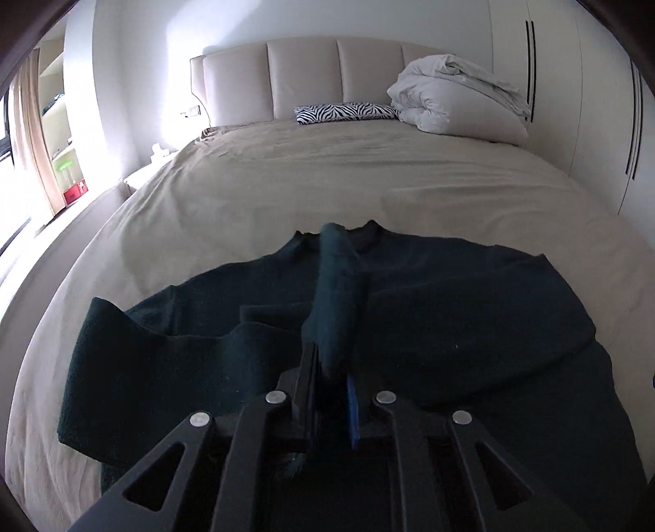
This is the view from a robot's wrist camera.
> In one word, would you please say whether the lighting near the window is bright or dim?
Bright
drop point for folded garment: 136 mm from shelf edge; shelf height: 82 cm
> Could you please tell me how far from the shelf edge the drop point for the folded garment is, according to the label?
The drop point is listed as 136 mm from the shelf edge.
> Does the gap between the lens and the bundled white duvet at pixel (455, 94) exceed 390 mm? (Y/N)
Y
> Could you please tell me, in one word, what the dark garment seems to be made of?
Fabric
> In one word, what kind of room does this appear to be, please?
Bedroom
